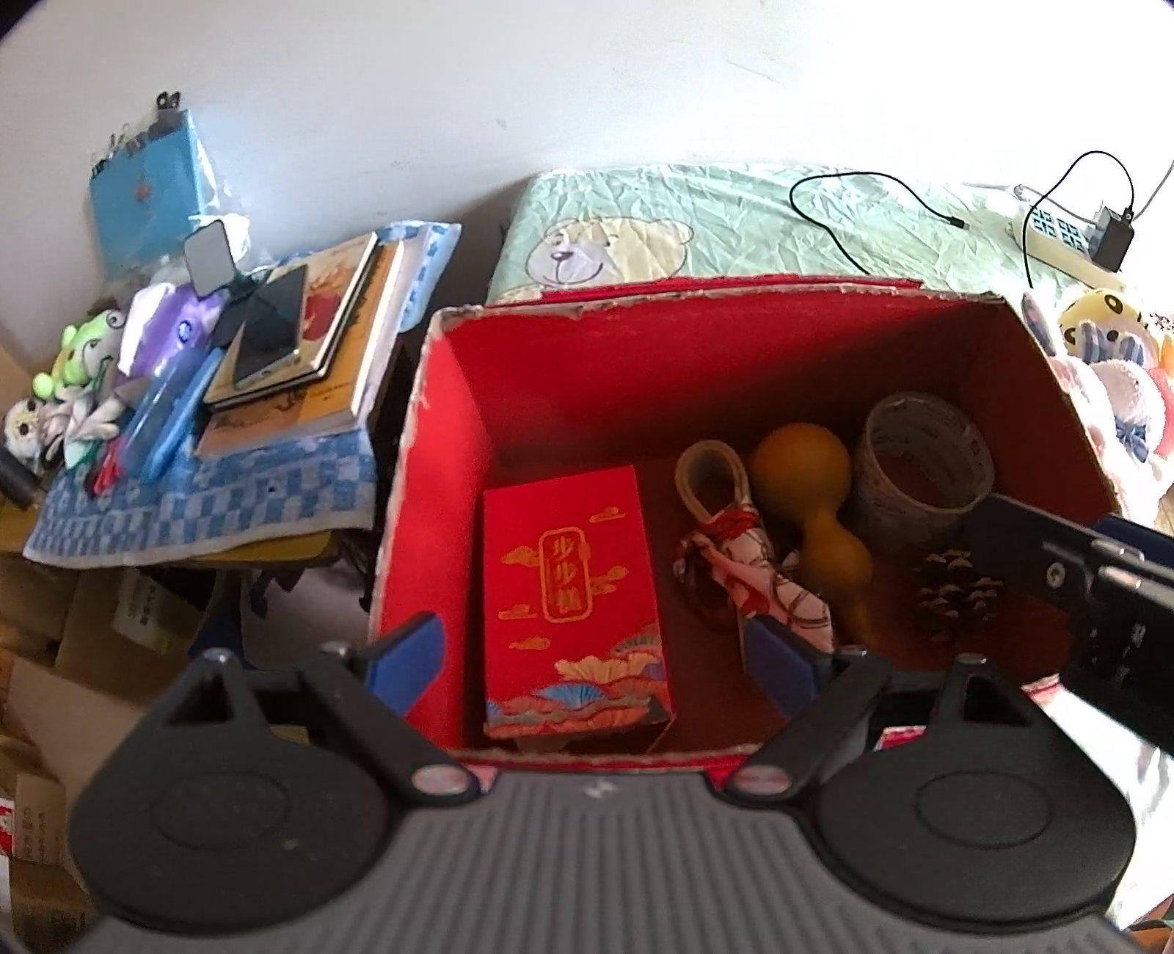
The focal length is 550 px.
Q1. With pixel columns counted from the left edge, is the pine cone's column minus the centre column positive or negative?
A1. positive

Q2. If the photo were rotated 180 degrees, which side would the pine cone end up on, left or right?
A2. left

